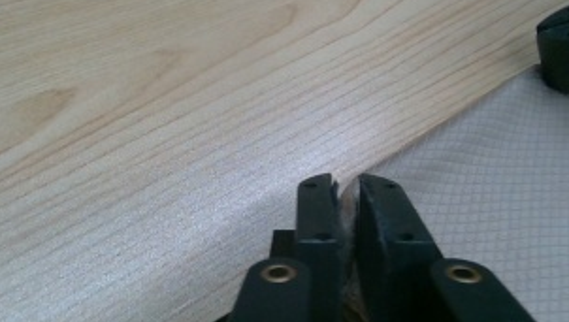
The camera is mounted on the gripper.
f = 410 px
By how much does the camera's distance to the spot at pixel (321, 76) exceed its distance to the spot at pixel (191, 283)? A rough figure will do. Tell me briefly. Around 4 cm deeper.
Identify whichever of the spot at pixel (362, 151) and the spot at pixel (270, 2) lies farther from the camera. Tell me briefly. The spot at pixel (270, 2) sits farther back.
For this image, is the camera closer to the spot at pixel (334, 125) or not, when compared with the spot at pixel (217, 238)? no
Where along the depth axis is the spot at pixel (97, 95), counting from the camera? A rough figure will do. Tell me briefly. I'd say 13 cm.
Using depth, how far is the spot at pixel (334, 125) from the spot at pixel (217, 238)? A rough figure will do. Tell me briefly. The distance is about 5 cm.
